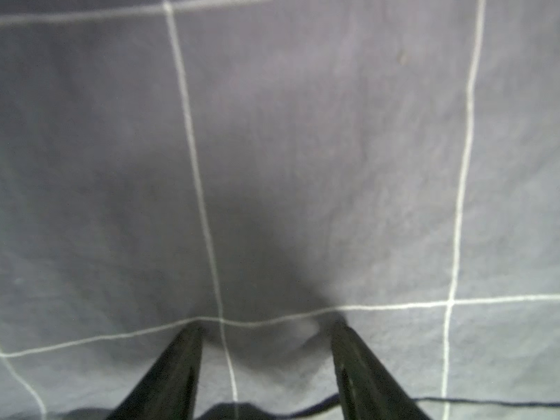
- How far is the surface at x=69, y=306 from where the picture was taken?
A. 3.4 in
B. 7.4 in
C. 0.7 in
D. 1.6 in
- A. 3.4 in
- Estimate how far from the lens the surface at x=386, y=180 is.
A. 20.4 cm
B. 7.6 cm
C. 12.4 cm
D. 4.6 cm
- B. 7.6 cm
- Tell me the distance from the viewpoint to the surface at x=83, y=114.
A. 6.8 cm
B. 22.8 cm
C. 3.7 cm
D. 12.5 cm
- A. 6.8 cm
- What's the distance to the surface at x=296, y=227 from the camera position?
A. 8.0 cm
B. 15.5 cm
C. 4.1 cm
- A. 8.0 cm
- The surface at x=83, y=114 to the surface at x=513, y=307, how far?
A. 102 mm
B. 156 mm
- B. 156 mm
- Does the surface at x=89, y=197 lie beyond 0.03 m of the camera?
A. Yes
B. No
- A. Yes
